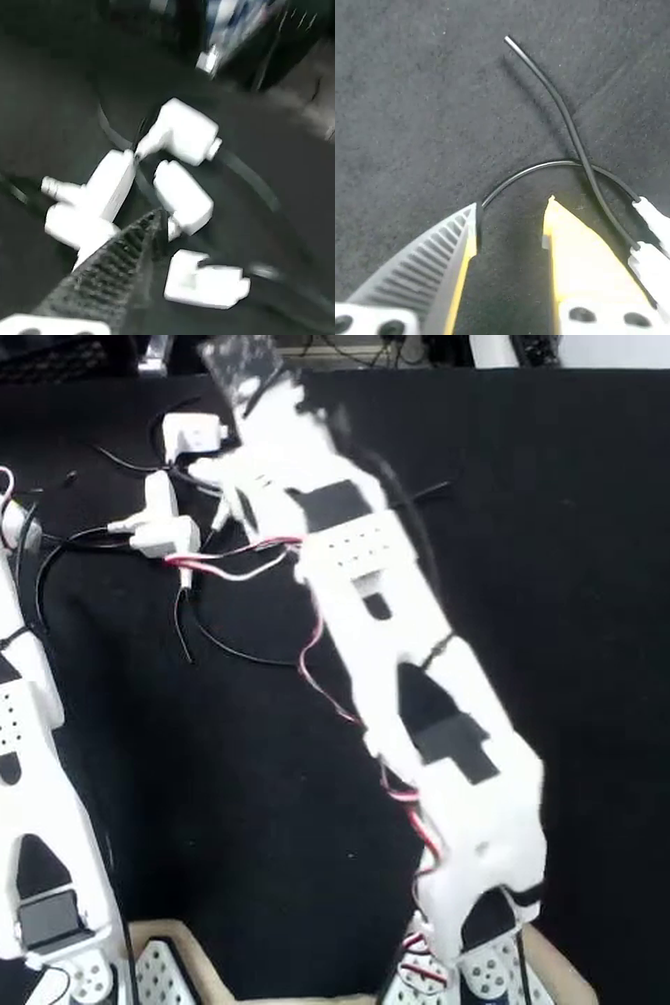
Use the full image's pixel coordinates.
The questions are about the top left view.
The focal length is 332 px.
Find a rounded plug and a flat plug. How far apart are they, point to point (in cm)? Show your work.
Rounded plug: at (182, 196), depth ~ 24.3 cm
Flat plug: at (205, 282), depth ~ 23.6 cm
Gap across the image ~ 6.3 cm
Depth gap = 24.3 - 23.6 = 0.7 cm
Straight-line distance = sqrt(gap across the image**2 + depth gap**2) = sqrt(6.3**2 + 0.7**2) = 6.3 cm
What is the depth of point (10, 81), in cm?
30.3
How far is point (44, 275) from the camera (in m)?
0.234
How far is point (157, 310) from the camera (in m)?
0.231
